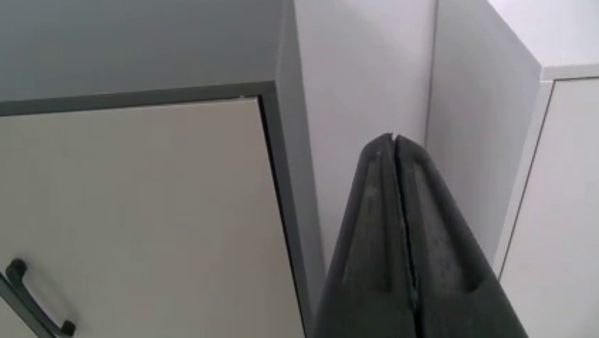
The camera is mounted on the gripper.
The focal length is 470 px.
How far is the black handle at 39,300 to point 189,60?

It comes to 279 millimetres.

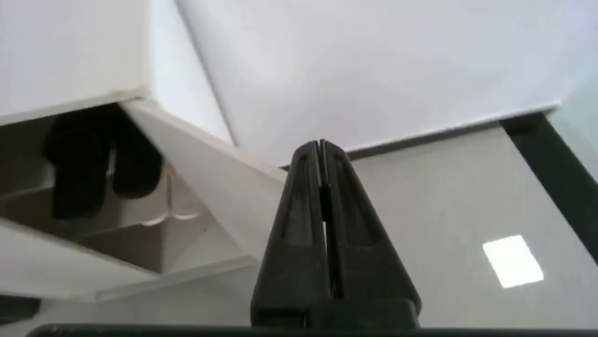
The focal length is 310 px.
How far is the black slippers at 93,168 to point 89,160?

It comes to 19 millimetres.

